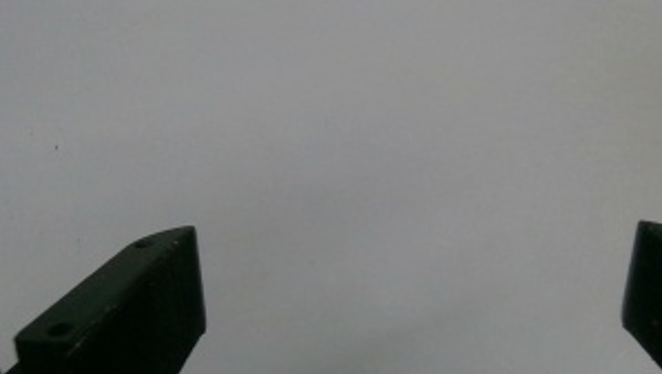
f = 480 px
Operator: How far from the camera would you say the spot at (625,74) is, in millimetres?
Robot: 267
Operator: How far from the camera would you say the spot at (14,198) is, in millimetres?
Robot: 179
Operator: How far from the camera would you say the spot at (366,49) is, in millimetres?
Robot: 262
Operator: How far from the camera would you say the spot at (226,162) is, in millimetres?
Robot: 198
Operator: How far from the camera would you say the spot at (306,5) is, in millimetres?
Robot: 289
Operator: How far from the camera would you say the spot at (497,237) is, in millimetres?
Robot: 180
